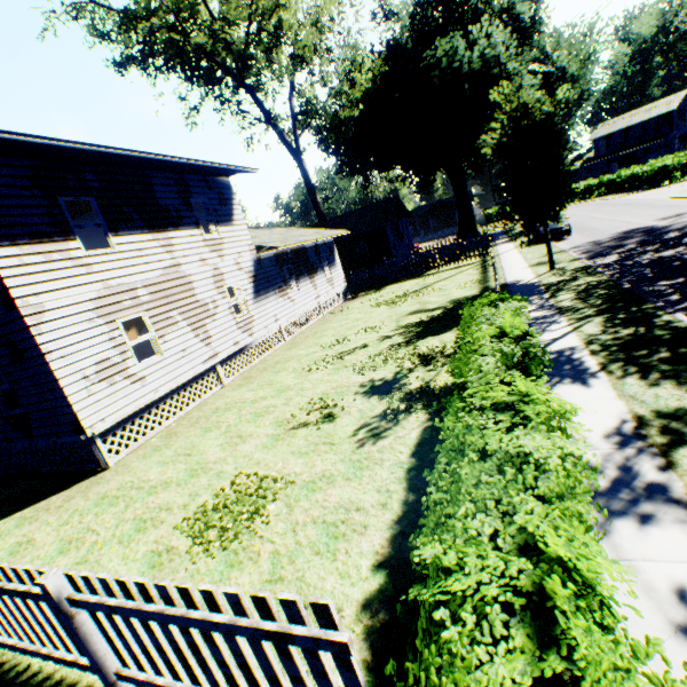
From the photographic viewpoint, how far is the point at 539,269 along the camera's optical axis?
54.4 ft

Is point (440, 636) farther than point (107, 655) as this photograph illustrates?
No

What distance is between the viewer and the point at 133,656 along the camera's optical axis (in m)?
3.60

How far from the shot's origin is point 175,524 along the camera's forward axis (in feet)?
21.4

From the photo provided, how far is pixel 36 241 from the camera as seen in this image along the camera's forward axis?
9294mm

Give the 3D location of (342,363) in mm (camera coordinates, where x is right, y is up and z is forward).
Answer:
(-8, -690, 12500)

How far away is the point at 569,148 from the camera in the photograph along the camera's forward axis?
13.6m

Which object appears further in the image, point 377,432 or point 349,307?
point 349,307

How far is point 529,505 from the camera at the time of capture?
2423mm

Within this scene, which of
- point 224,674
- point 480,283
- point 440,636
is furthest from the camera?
point 480,283

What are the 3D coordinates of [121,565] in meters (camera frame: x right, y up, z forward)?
(-3.54, -3.55, 5.92)

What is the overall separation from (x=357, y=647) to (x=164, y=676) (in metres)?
1.86

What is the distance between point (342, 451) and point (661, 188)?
4441 centimetres

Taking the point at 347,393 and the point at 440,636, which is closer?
the point at 440,636

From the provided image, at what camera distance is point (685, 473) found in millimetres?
4164

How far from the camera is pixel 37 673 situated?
4465 mm

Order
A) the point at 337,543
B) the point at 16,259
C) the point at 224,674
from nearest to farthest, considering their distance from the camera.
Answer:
the point at 224,674
the point at 337,543
the point at 16,259

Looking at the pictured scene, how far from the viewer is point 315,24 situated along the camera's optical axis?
29.1 m

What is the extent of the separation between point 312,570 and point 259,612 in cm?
226

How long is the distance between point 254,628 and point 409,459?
13.2 feet

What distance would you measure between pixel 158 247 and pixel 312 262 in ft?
36.8

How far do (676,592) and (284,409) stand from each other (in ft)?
27.4

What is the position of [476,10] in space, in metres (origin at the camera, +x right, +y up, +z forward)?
(13.01, 32.35, 35.53)
